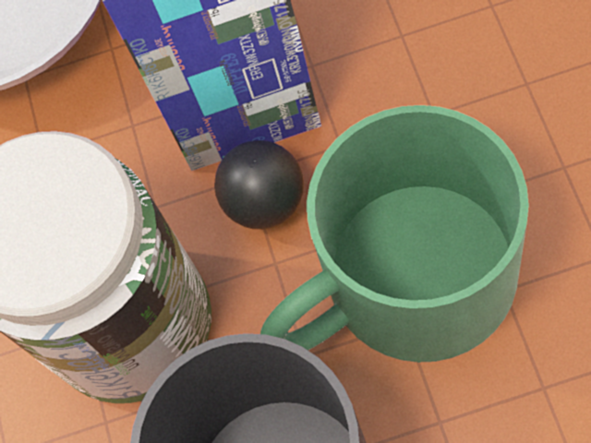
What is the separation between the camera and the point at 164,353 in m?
0.452

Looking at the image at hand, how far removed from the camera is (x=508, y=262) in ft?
1.354

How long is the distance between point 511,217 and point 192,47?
0.479 feet

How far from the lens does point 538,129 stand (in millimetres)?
515

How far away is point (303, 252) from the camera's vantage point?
19.98 inches

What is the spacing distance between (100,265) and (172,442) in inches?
3.33

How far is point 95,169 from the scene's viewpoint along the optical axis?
1.293 ft

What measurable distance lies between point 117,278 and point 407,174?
0.526ft

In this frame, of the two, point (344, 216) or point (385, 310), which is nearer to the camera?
point (385, 310)

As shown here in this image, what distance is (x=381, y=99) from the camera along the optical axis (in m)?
0.531

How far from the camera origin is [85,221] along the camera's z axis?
38.7cm

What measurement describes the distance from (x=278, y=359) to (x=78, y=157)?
0.334 feet

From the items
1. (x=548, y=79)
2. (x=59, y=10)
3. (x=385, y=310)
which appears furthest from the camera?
(x=59, y=10)

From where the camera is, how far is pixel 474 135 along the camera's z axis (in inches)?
17.38

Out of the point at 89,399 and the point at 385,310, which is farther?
the point at 89,399

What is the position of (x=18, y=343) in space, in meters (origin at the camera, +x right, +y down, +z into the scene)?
(-0.102, 0.045, 0.414)

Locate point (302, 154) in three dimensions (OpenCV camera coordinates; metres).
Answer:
(0.003, -0.031, 0.526)
